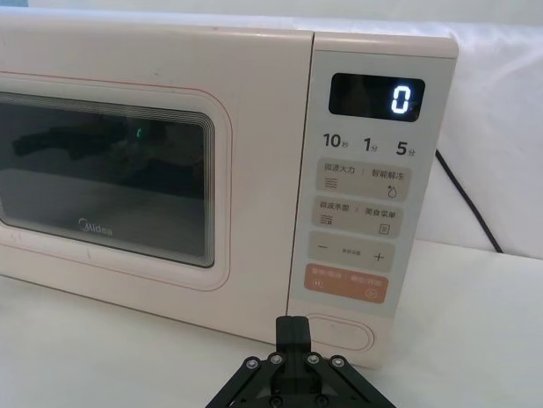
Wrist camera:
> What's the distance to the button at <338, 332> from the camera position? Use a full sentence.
From the lens, the button at <338, 332> is about 0.267m away.
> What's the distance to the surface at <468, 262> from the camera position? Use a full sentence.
From the lens, the surface at <468, 262> is about 0.480m away.
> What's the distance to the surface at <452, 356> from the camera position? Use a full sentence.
From the lens, the surface at <452, 356> is about 0.312m away.
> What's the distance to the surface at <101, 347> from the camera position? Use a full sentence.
From the lens, the surface at <101, 347> is about 0.299m away.
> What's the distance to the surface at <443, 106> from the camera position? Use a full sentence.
From the lens, the surface at <443, 106> is about 0.195m away.
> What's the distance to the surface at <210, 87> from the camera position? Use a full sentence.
From the lens, the surface at <210, 87> is about 0.229m away.
